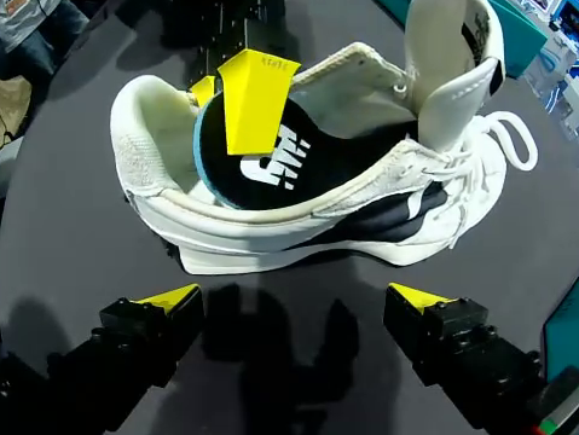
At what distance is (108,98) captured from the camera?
22.2cm

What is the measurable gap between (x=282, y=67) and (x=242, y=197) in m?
0.054

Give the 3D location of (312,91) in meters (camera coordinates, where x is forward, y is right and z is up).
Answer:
(0.115, 0.011, 0.062)

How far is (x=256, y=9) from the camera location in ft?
0.241

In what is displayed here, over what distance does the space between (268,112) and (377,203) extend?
0.062 meters

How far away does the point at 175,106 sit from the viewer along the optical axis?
0.313 ft

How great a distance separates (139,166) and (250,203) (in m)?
0.047

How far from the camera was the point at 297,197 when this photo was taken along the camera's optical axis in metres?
0.114

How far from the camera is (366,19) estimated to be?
12.42 inches

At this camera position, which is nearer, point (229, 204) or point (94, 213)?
point (229, 204)

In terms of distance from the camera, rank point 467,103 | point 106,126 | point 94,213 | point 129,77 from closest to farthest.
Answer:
point 467,103
point 94,213
point 106,126
point 129,77

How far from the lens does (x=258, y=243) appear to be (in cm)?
11.3

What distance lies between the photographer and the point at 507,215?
20.8cm

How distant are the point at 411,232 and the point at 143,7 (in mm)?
572

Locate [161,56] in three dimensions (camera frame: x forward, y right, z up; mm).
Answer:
(250, -167, 202)

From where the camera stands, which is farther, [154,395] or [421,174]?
[154,395]

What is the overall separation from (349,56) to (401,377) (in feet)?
0.692

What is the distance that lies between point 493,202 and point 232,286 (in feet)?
0.704

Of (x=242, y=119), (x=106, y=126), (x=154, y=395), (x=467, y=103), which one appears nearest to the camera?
(x=467, y=103)

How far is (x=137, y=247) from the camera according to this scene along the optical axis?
17.4cm

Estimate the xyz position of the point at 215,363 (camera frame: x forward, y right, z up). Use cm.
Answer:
(15.2, -5.1, -10.2)

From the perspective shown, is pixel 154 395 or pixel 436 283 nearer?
pixel 154 395

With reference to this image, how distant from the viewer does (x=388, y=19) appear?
325 mm
